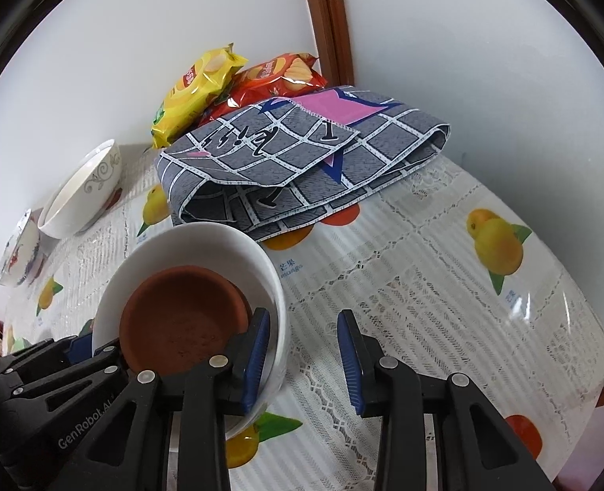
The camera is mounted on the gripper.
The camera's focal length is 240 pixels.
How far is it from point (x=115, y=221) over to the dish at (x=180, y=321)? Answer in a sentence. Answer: A string stretched from point (x=115, y=221) to the dish at (x=180, y=321) would measure 229 millimetres.
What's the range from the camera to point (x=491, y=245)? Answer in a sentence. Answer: The photo places point (x=491, y=245) at a depth of 152 millimetres.
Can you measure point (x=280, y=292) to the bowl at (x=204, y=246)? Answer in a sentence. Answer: A string stretched from point (x=280, y=292) to the bowl at (x=204, y=246) would measure 64 millimetres.
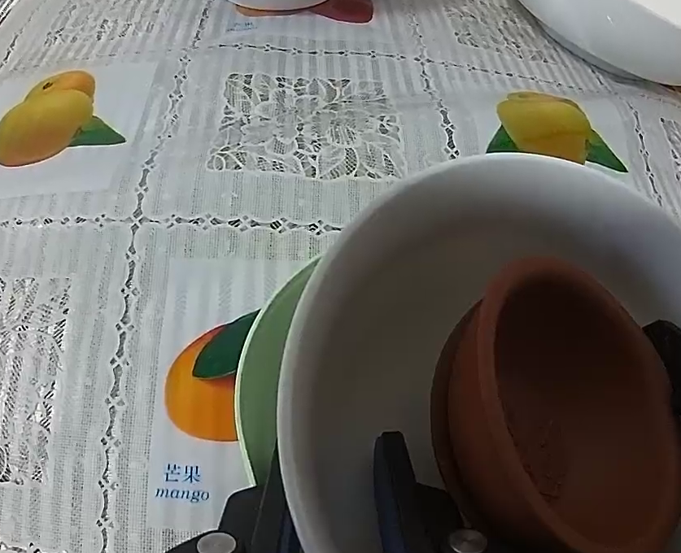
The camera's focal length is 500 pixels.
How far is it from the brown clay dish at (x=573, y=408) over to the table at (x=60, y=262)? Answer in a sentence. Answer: A string stretched from the brown clay dish at (x=573, y=408) to the table at (x=60, y=262) would measure 178 millimetres.
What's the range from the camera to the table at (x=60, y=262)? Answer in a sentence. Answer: The photo places the table at (x=60, y=262) at a depth of 169 millimetres.
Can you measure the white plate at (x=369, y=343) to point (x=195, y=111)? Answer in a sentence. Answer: A string stretched from the white plate at (x=369, y=343) to point (x=195, y=111) would measure 158 millimetres.
